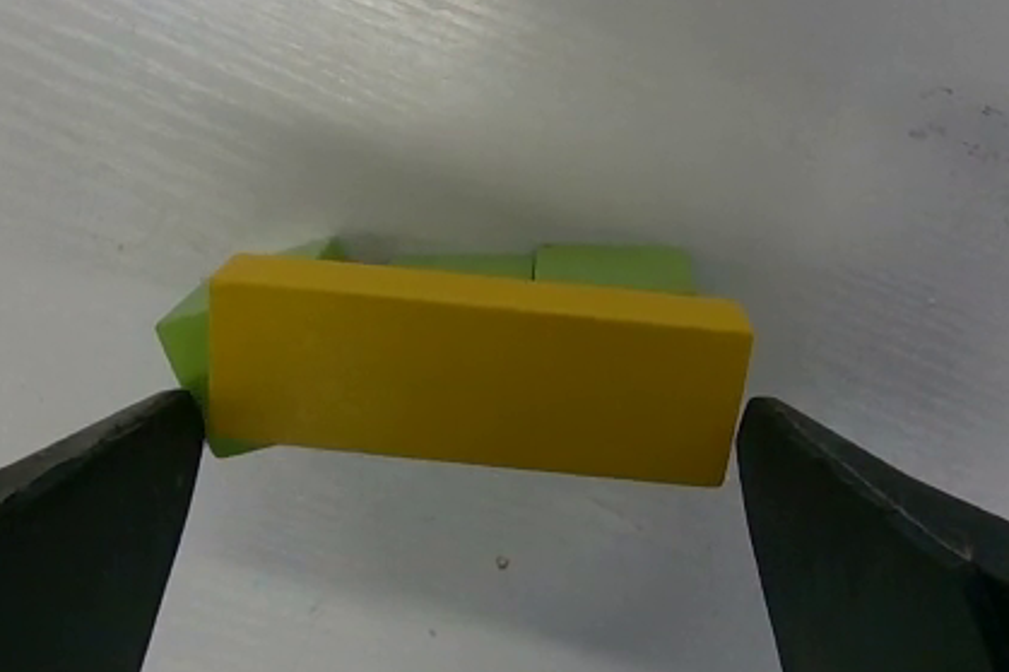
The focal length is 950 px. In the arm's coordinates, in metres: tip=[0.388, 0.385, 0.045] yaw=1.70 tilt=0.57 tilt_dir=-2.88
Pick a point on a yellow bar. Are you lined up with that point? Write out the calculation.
Yellow bar: pixel (352, 357)
Where the gripper would land: (463, 417)
Error right in the image ≈ -0.013 m
Error up in the image ≈ 0.017 m
Image right, in the arm's axes = (cos(yaw), sin(yaw)) = (cos(1.70), sin(1.70)) = (-0.129, 0.992)
Image up, in the arm's axes = (-sin(yaw), cos(yaw)) = (-0.992, -0.129)
Move = error right × image right + error up × image up = -0.013 × (-0.129, 0.992) + 0.017 × (-0.992, -0.129) = (-0.015, -0.015) m
New position = tip + move = (0.388, 0.385) + (-0.015, -0.015) = (0.373, 0.370) m
Length of the move = √((-0.015)² + (-0.015)²) = 0.021 m
Lined up (within 0.02 m)? 0.021 ≥ 0.02, so no
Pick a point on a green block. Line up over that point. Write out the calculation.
Green block: pixel (653, 268)
Where the gripper would land: (463, 417)
Error right in the image ≈ 0.030 m
Error up in the image ≈ 0.020 m
Image right, in the arm's axes = (cos(yaw), sin(yaw)) = (cos(1.70), sin(1.70)) = (-0.129, 0.992)
Image up, in the arm's axes = (-sin(yaw), cos(yaw)) = (-0.992, -0.129)
Move = error right × image right + error up × image up = 0.030 × (-0.129, 0.992) + 0.020 × (-0.992, -0.129) = (-0.024, 0.027) m
New position = tip + move = (0.388, 0.385) + (-0.024, 0.027) = (0.364, 0.412) m
Length of the move = √((-0.024)² + 0.027²) = 0.036 m
Already lined up (within 0.02 m)? 0.036 ≥ 0.02, so no
